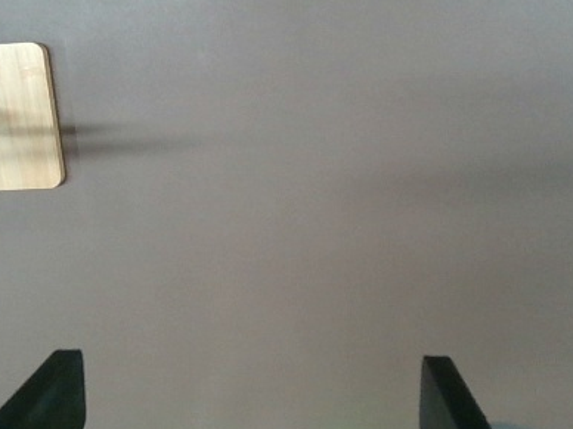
From the lens, pixel (313, 208) is about 65.6 centimetres away.
From the viewpoint of this photo, pixel (563, 246) is 67.0 centimetres away.
The depth of pixel (350, 372) minus the depth of pixel (542, 93) comes out to 10.7 centimetres.
